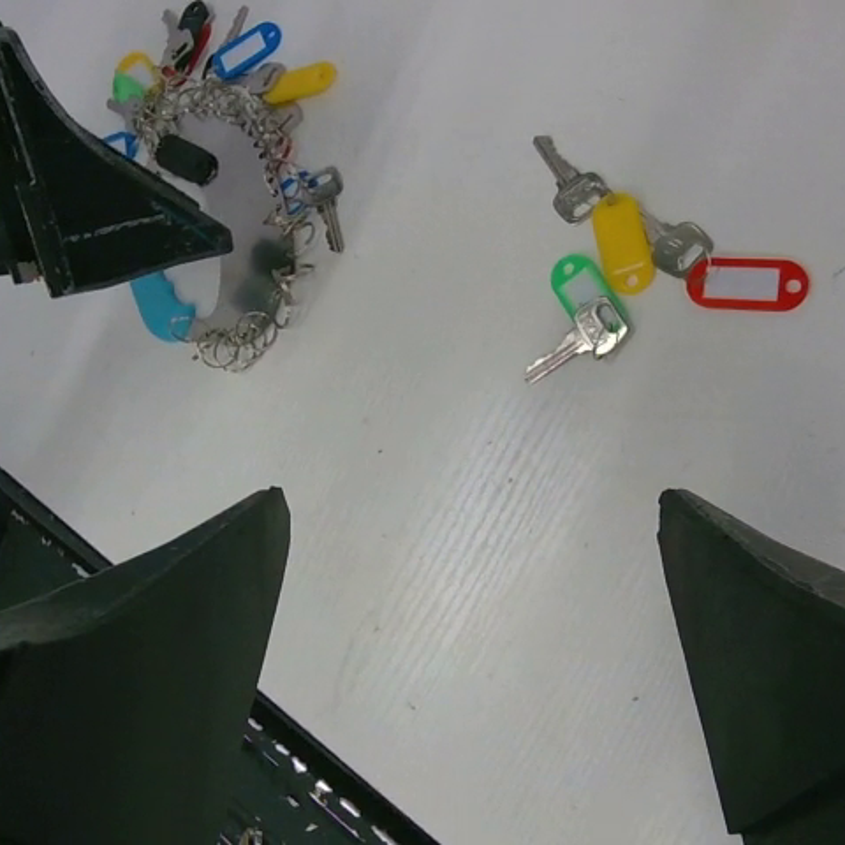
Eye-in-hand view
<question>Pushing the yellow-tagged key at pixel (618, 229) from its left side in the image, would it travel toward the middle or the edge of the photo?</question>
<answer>the edge</answer>
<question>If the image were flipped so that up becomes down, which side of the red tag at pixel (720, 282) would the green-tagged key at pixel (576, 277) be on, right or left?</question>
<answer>left</answer>
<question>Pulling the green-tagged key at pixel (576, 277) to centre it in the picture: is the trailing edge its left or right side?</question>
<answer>right</answer>
